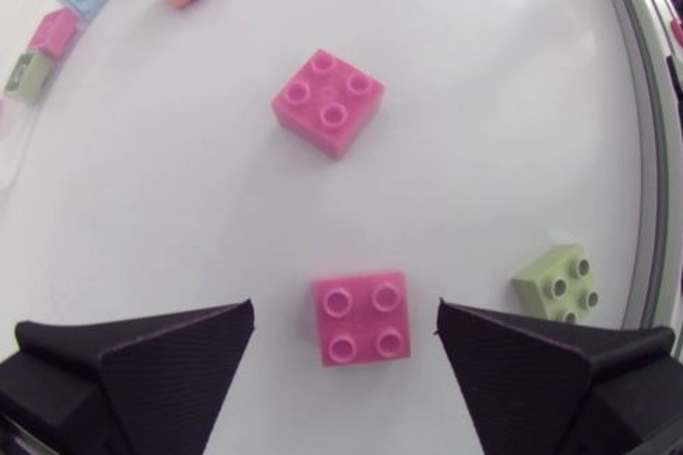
If a sideways scanning beam hits the small red square plastic brick at (362, 299) after the pale green brick at (557, 274), is it travelling toward the left or right? Format: JSON
=> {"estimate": "left"}
In a left-right mirrored copy of the photo, which side of the pale green brick at (557, 274) is the small red square plastic brick at (362, 299) on, left or right? Format: JSON
=> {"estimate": "right"}
